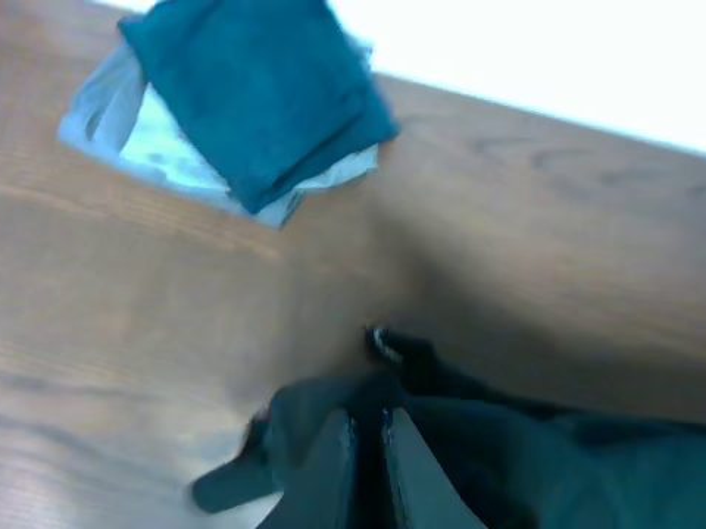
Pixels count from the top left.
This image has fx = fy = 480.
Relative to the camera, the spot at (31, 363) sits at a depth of 49 centimeters.
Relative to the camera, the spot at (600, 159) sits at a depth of 71 centimeters.
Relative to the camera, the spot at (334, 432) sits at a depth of 8 centimeters.
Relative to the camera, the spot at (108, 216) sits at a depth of 57 centimeters.
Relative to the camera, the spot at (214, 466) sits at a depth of 47 centimeters.
